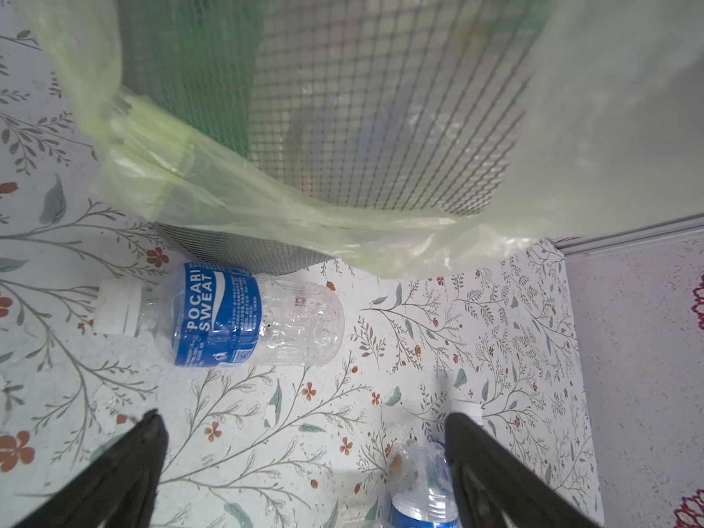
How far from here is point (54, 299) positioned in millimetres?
159

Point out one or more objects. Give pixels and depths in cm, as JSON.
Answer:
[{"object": "blue-labelled bottle", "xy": [218, 316], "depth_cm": 16.2}]

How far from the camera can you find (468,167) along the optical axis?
0.081 m

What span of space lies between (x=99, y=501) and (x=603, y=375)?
0.873m

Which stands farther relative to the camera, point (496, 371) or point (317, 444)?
point (496, 371)

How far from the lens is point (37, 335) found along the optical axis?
152 millimetres

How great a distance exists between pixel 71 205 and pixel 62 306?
6.3 centimetres

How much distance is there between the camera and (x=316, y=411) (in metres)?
0.261

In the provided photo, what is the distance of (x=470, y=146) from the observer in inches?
2.98

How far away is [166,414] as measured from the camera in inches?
7.34

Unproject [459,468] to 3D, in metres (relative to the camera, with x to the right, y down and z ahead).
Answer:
(0.031, 0.057, 0.093)

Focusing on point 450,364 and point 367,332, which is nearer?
point 367,332

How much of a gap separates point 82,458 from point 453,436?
0.676 ft

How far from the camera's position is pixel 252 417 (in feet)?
0.735

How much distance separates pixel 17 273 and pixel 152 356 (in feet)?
0.295

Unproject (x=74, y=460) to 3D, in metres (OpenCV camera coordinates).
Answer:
(-0.161, 0.107, 0.152)

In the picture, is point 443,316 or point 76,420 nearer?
point 76,420

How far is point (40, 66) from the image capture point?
0.176 metres
